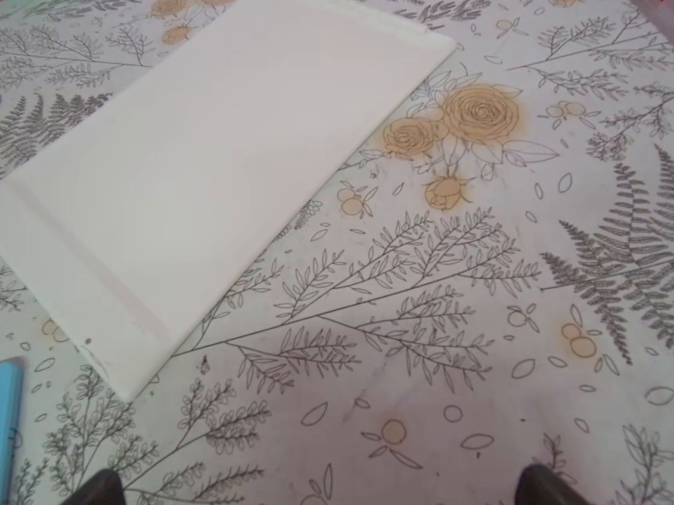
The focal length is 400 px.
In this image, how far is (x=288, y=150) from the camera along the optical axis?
8.39 inches

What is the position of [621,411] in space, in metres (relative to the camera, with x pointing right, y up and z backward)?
(0.106, -0.056, -0.152)

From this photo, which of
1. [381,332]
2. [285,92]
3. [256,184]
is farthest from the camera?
[285,92]

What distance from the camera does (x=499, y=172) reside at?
20.7 cm

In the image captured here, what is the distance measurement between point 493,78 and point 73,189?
0.240 metres

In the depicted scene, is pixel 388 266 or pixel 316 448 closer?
pixel 316 448

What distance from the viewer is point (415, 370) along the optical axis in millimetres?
160

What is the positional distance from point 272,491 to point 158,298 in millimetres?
88

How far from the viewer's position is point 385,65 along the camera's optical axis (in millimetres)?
246

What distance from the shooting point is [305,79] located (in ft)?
0.786

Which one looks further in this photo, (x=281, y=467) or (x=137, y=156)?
(x=137, y=156)

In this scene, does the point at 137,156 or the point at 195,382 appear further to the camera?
the point at 137,156

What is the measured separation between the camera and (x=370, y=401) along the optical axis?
0.155 m

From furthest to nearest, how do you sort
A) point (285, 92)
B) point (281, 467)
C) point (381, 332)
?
point (285, 92)
point (381, 332)
point (281, 467)

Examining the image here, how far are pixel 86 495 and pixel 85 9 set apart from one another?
0.351 metres

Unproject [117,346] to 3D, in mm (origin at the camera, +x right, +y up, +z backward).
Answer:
(-92, -37, -163)

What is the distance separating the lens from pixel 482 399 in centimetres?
15.5

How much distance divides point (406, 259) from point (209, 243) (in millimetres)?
91

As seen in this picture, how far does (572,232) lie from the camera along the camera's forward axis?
0.190 m

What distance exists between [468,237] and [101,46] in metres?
0.280

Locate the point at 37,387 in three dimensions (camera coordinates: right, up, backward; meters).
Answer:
(-0.123, -0.052, -0.157)

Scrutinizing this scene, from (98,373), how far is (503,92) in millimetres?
246

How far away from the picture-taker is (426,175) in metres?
0.207
